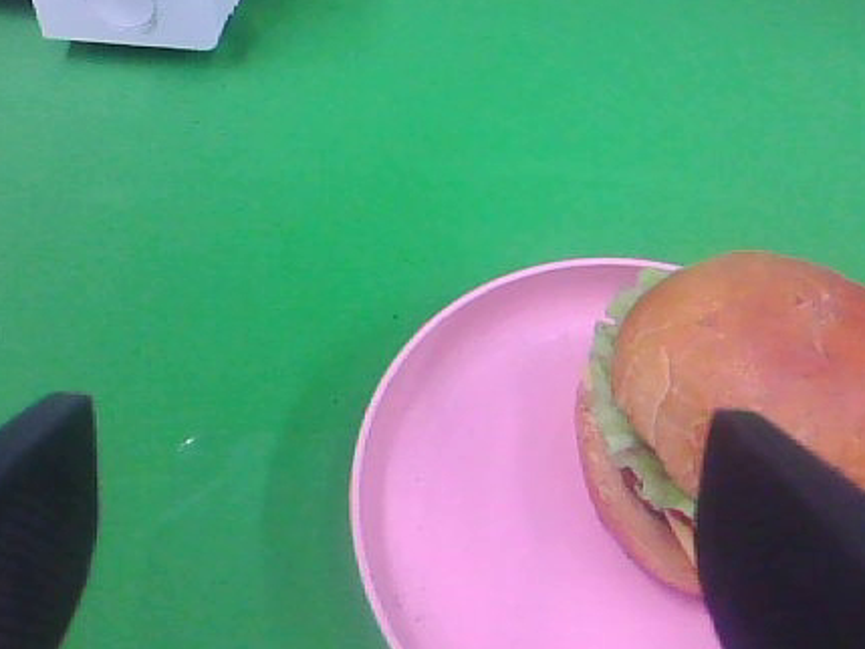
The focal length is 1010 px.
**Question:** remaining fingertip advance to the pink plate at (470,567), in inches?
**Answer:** About 7.5 in

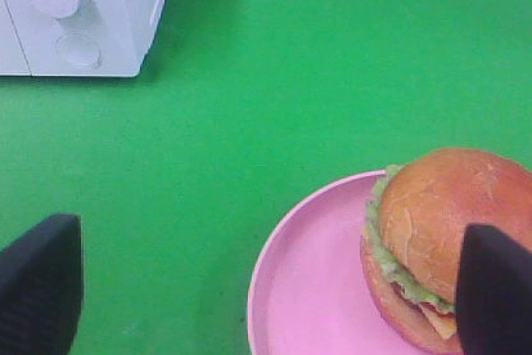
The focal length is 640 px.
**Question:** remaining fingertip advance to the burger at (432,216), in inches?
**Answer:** About 7.6 in

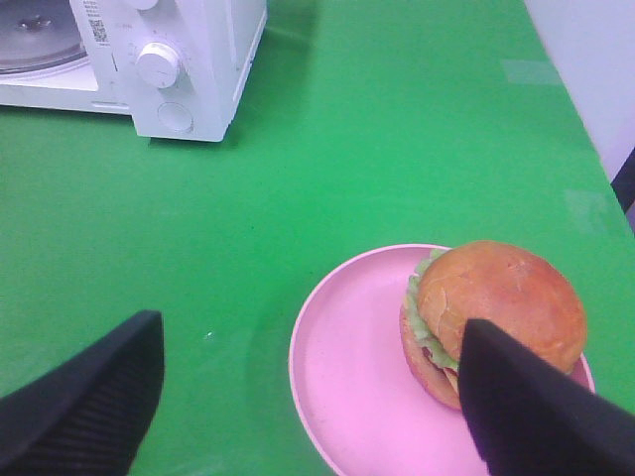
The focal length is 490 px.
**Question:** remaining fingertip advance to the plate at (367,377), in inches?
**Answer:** About 8.0 in

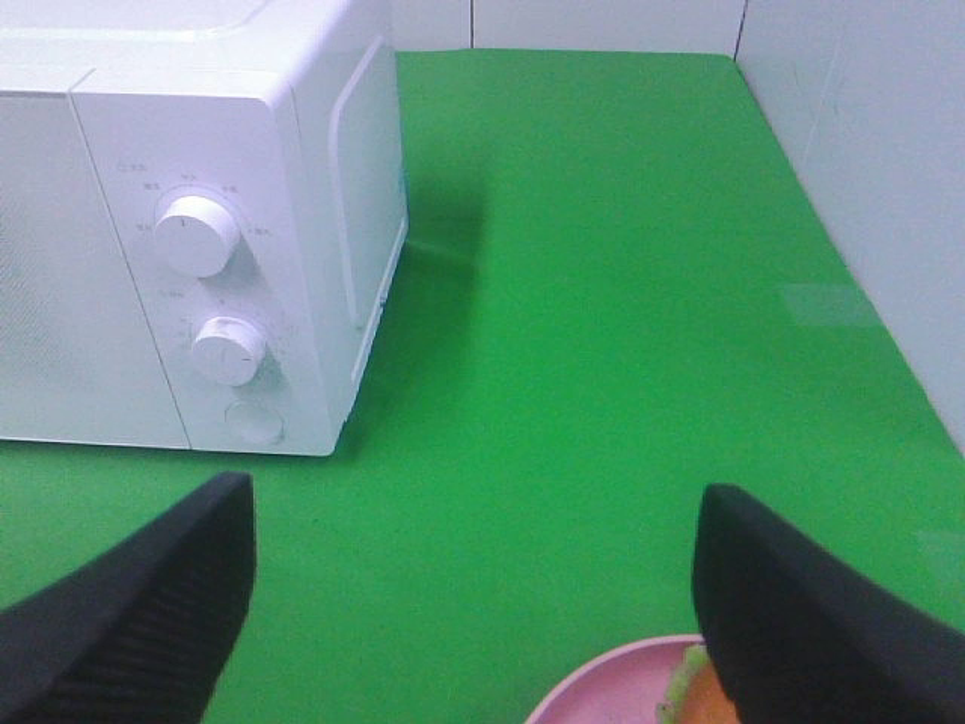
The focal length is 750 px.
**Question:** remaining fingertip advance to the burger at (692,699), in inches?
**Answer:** About 4.9 in

